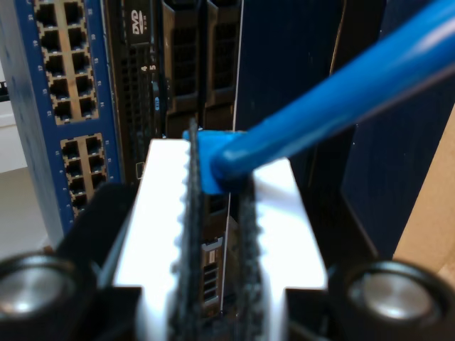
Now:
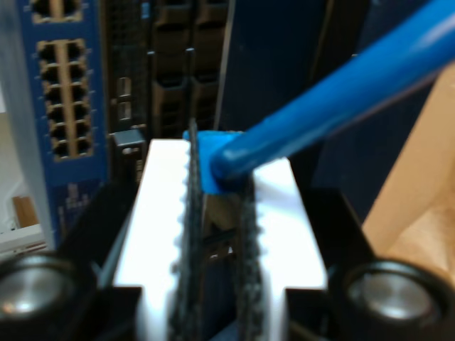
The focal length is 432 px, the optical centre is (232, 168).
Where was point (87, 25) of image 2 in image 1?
[102, 122]
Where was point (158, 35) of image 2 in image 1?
[168, 122]
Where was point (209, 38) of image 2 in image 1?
[216, 118]
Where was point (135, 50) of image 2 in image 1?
[148, 137]
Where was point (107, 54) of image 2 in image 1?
[122, 143]
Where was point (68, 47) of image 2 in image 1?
[86, 142]
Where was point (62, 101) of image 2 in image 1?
[83, 189]
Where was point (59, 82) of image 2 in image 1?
[80, 173]
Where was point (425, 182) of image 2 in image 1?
[438, 238]
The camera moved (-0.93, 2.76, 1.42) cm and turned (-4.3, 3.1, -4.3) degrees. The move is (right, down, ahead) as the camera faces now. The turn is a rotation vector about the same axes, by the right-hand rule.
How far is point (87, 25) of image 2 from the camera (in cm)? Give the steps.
In image 1: (102, 122)
Lens distortion: small
Corrected for the turn = (102, 122) rotated by (4.3, -3.1, 4.3) degrees = (80, 77)
Disparity in y = 77 - 25 = 52 px
Pixels from centre = 77 - 168 = -91 px
Depth = (focal length * move down - pixels from centre * move ahead) / disparity = (432 * 2.76 - (-91) * 1.42) / 52 = (1192.32 - (-129.22)) / 52 = 1321.54 / 52 = 25.4 cm
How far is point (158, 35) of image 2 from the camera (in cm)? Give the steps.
In image 1: (168, 122)
Lens distortion: small
Corrected for the turn = (168, 122) rotated by (4.3, -3.1, 4.3) degrees = (148, 83)
Disparity in y = 83 - 35 = 48 px
Pixels from centre = 83 - 168 = -85 px
Depth = (focal length * move down - pixels from centre * move ahead) / disparity = (432 * 2.76 - (-85) * 1.42) / 48 = (1192.32 - (-120.7)) / 48 = 1313.02 / 48 = 27.4 cm
